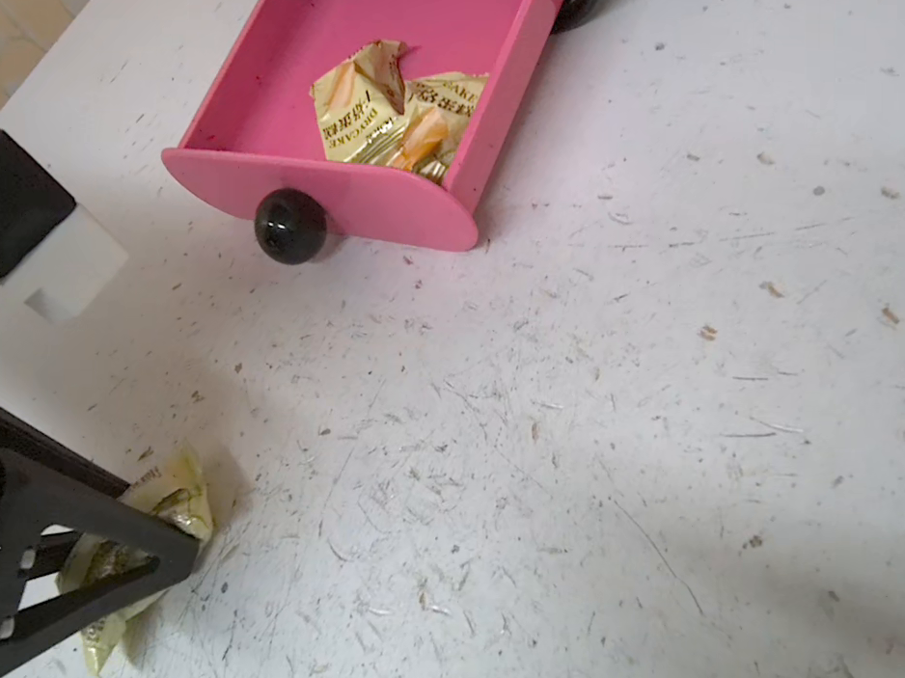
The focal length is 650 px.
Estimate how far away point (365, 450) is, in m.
0.250
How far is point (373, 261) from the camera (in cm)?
29.4
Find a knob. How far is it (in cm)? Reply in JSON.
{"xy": [294, 223], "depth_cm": 27.8}
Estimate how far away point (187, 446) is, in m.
0.286
